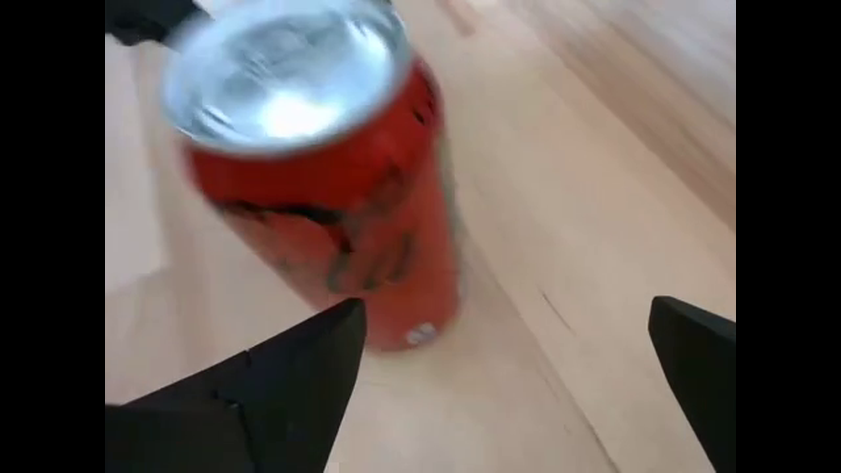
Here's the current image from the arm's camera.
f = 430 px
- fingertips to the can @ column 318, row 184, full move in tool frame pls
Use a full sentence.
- For the tool tip to get to the can @ column 318, row 184, move it 0.045 metres left, 0.034 metres up and 0.002 metres back.
